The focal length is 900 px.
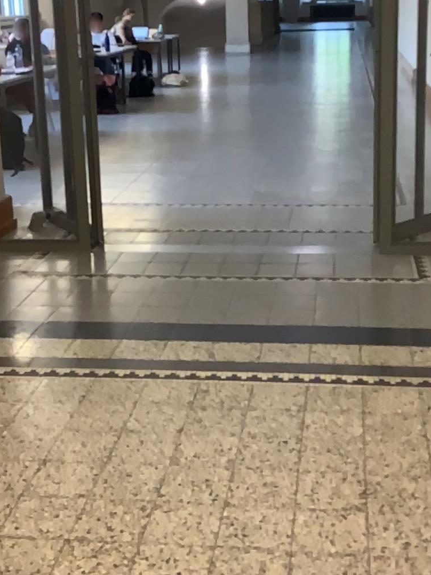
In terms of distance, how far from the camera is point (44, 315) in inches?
164

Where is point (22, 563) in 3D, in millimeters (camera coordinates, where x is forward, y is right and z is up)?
(2435, -494, -703)

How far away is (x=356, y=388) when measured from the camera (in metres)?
3.36

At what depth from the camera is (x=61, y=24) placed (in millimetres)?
4886

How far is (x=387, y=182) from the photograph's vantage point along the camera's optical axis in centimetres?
489

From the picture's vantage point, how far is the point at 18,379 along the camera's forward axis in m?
3.53

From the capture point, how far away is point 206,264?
4761 mm

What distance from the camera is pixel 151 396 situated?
132 inches

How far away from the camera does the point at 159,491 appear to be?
9.01ft

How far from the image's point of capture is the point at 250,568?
239cm

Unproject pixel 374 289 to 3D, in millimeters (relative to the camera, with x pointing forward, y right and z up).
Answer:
(4363, 766, -10)
